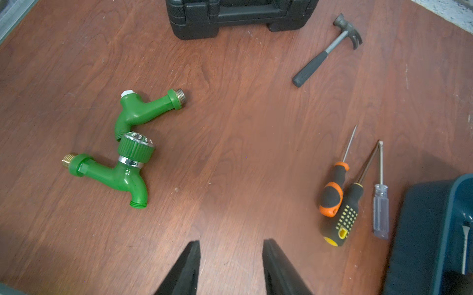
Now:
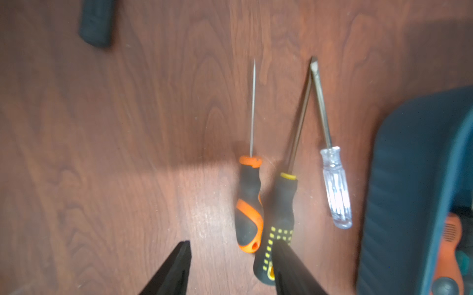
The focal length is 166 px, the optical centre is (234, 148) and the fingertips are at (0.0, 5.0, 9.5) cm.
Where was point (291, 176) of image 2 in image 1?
[361, 185]
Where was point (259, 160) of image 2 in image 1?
[348, 166]
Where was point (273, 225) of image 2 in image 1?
[348, 204]
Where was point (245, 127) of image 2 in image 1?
[341, 151]
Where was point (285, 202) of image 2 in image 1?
[356, 196]
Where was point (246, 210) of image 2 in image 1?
[336, 186]
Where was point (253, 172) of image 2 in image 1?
[343, 171]
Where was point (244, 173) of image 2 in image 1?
[337, 170]
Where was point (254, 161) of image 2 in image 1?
[346, 165]
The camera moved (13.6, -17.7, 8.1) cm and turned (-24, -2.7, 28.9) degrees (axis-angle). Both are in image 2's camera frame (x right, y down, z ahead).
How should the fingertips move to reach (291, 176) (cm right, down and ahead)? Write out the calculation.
Match in image 1: (361, 185)
Lens distortion: small
Corrected for the turn = (361, 185) rotated by (24, 2.7, -28.9) degrees = (369, 40)
Parallax in y = 40 − 176 = -136 px
Pixels from centre = 40 − 148 = -108 px
Depth = (focal length × move down − pixels from centre × move ahead) / parallax = (166 × (-17.7) − (-108) × 8.1) / (-136) = (-2938.2 − (-874.8)) / (-136) = -2063.4 / (-136) = 15.2 cm
Right of the camera ≈ 5.3 cm
Down from the camera ≈ 2.4 cm
Offset = (right, down, depth) − fingertips = (5.3, 2.4, 15.2) − (0.0, 5.0, 9.5) = (5.3, -2.6, 5.7) cm
Between the fingers? no
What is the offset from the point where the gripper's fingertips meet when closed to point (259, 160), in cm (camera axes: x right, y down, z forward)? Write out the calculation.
Match in image 1: (348, 166)
Lens distortion: small
Corrected for the turn = (348, 166) rotated by (24, 2.7, -28.9) degrees = (350, 26)
Parallax in y = 26 − 160 = -134 px
Pixels from centre = 26 − 148 = -122 px
Depth = (focal length × move down − pixels from centre × move ahead) / parallax = (166 × (-17.7) − (-122) × 8.1) / (-134) = (-2938.2 − (-988.2)) / (-134) = -1950 / (-134) = 14.6 cm
Right of the camera = (x − centre x) × depth / focal length = (259 − 234) × 14.6 / 166 = 2.2 cm
Down from the camera = (y − centre y) × depth / focal length = (160 − 148) × 14.6 / 166 = 1.1 cm
Offset = (right, down, depth) − fingertips = (2.2, 1.1, 14.6) − (0.0, 5.0, 9.5) = (2.2, -3.9, 5.1) cm
Between the fingers? no
